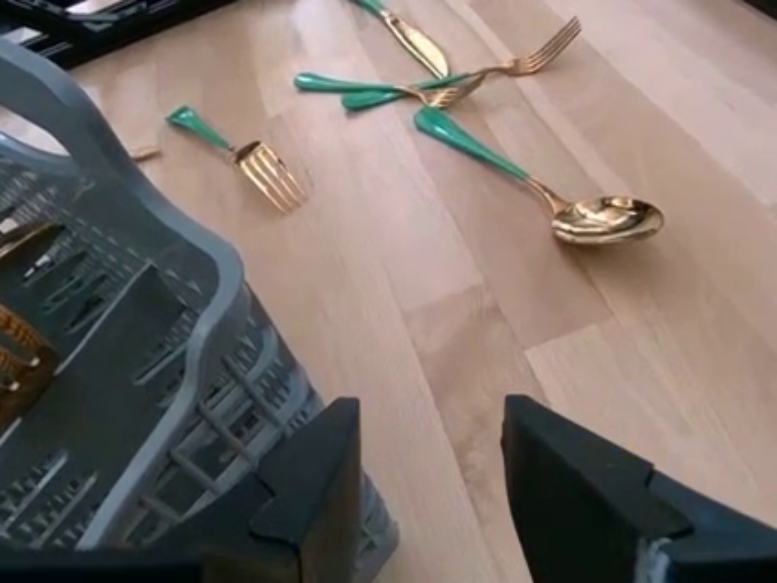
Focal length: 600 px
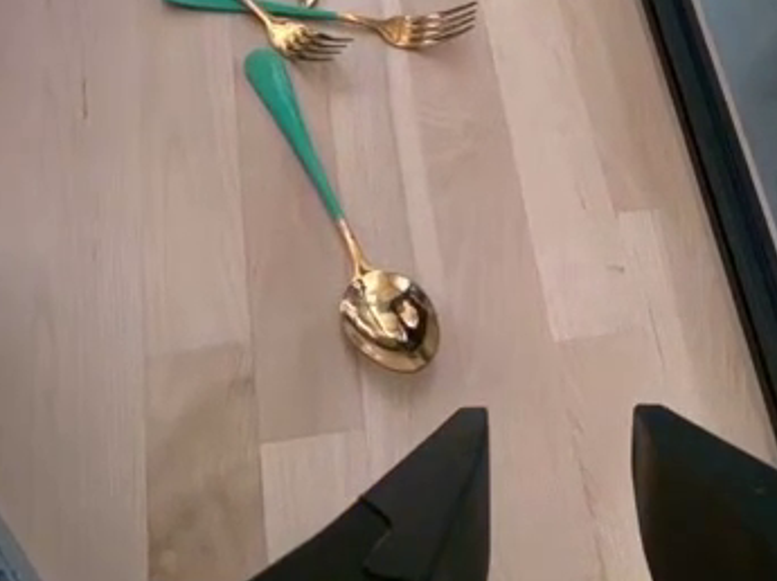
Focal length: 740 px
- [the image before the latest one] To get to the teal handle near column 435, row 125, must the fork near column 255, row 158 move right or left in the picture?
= right
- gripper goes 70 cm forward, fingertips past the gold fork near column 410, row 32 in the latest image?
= yep
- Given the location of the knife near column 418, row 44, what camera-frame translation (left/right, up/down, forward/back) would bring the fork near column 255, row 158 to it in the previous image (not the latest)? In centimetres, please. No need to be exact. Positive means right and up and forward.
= 12, 11, 6
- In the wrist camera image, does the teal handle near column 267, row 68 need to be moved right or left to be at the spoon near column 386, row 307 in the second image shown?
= right
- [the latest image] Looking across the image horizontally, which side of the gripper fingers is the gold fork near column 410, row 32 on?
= left
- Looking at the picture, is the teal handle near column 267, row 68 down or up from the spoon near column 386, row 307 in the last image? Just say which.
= up
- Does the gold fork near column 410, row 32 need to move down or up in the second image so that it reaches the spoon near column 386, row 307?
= down
